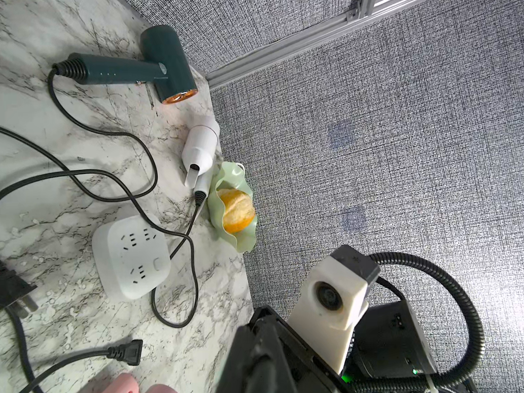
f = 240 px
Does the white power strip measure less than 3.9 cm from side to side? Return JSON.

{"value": false}

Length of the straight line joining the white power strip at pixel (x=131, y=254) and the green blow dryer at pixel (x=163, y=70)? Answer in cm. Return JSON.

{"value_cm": 30.2}

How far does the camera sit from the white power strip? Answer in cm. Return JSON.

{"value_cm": 29.6}

